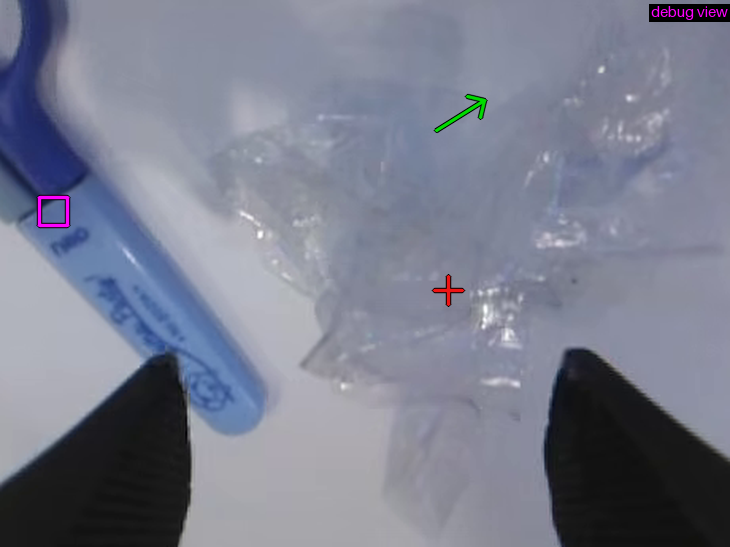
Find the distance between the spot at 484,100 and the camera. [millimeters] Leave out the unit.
151

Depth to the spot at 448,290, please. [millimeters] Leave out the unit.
173

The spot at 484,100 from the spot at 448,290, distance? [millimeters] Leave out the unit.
44

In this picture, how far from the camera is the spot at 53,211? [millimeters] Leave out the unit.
155

